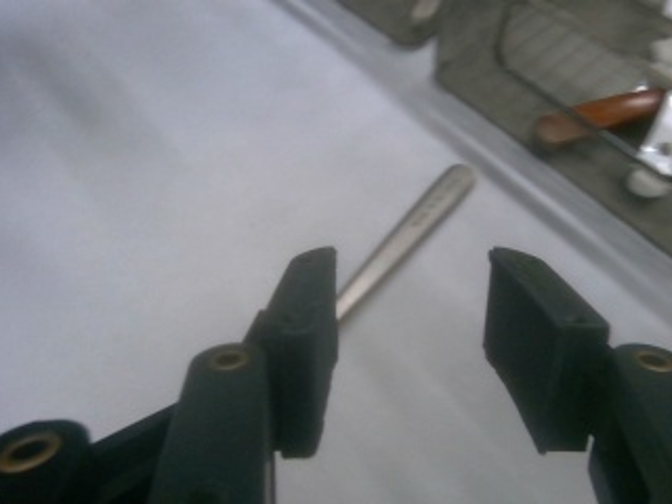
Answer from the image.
Is the spot at (76, 108) or the spot at (612, 118) the nearer one? Return JSON.
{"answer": "spot at (612, 118)"}
Relative to the camera, is the spot at (57, 460) nearer than the spot at (299, 93)? Return JSON.
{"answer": true}
Let me know the depth of the spot at (337, 43). Answer in inches. No need to be exact. Return JSON.
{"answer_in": 9}
